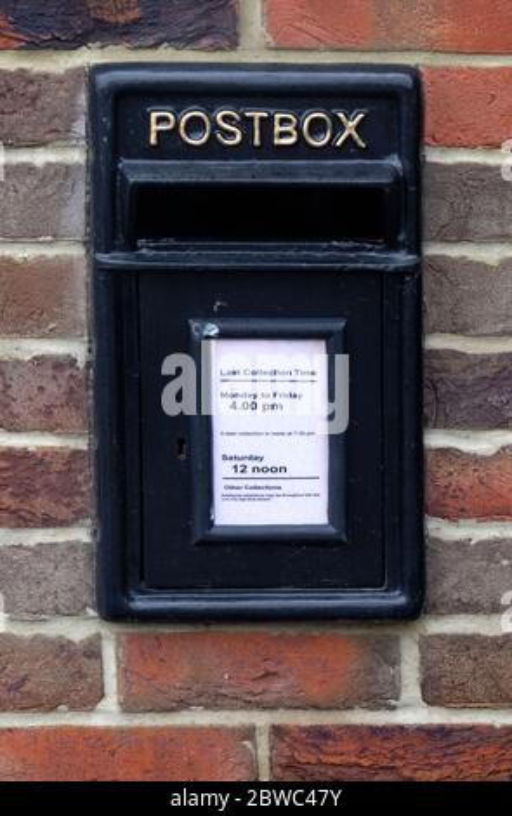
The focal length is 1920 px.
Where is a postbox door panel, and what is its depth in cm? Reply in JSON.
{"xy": [181, 440], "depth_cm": 149.0}
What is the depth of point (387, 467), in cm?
149.6
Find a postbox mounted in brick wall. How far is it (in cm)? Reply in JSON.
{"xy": [257, 341], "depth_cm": 147.7}
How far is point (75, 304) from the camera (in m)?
1.503
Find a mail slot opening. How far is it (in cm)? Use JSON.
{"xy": [262, 214], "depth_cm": 145.6}
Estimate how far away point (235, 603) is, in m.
1.502
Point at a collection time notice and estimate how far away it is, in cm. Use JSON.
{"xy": [269, 431], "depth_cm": 148.7}
